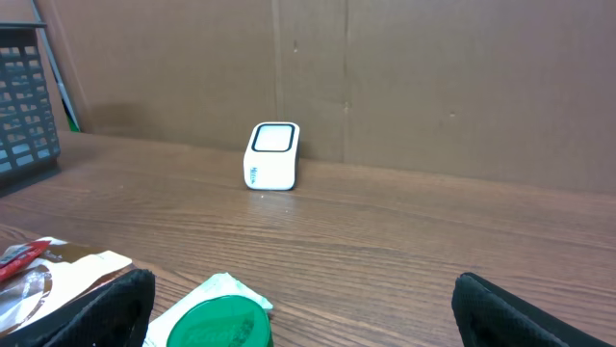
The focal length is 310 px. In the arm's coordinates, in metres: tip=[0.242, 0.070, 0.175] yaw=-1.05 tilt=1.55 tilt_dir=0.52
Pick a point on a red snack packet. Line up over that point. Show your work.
Red snack packet: at (24, 254)
Spot straight below the gripper: below the picture
Offset right in the picture ~ -0.321 m
Offset up in the picture ~ 0.202 m
Picture right, in the arm's axes = (cos(yaw), sin(yaw)) = (cos(-1.05), sin(-1.05)) = (0.498, -0.867)
Picture up, in the arm's axes = (-sin(yaw), cos(yaw)) = (0.867, 0.498)
Move = offset right * picture right + offset up * picture up = -0.321 * (0.498, -0.867) + 0.202 * (0.867, 0.498) = (0.015, 0.379) m
Target = tip + move = (0.242, 0.070) + (0.015, 0.379) = (0.257, 0.449) m
Distance to move = sqrt(0.015**2 + 0.379**2) = 0.379 m
Already lined up (within 0.02 m)? 0.379 >= 0.02, so no
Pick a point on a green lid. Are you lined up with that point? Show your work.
Green lid: at (225, 322)
Spot straight below the gripper: below the picture
Offset right in the picture ~ -0.055 m
Offset up in the picture ~ 0.074 m
Picture right, in the arm's axes = (cos(yaw), sin(yaw)) = (cos(-1.05), sin(-1.05)) = (0.498, -0.867)
Picture up, in the arm's axes = (-sin(yaw), cos(yaw)) = (0.867, 0.498)
Move = offset right * picture right + offset up * picture up = -0.055 * (0.498, -0.867) + 0.074 * (0.867, 0.498) = (0.037, 0.085) m
Target = tip + move = (0.242, 0.070) + (0.037, 0.085) = (0.279, 0.155) m
Distance to move = sqrt(0.037**2 + 0.085**2) = 0.093 m
Lined up (within 0.02 m)? 0.093 >= 0.02, so no
